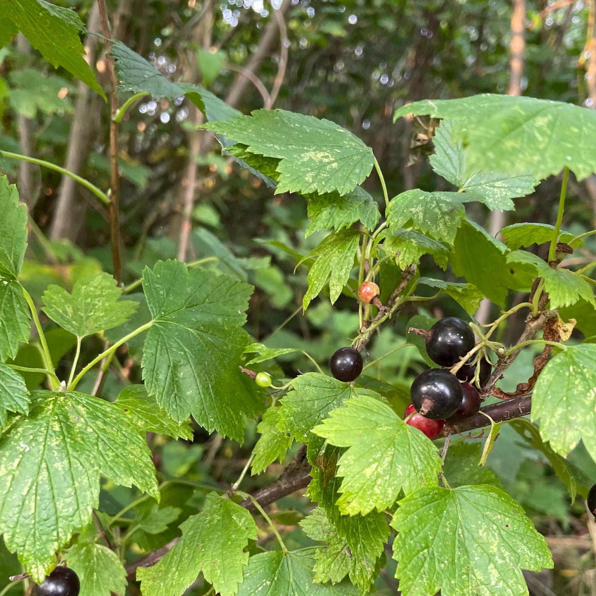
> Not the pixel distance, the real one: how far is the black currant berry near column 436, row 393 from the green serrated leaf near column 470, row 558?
~3.3 centimeters
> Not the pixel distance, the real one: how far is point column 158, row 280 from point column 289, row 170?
~4.4 centimeters
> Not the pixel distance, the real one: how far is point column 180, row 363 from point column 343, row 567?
~5.9 centimeters
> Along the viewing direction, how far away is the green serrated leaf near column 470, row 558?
It's 14.1 centimeters away.
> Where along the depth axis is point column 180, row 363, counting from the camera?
I'd estimate 16.7 centimeters.
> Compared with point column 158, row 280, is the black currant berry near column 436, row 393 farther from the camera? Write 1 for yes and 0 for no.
0
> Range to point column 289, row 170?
Estimated at 15.5 centimeters.
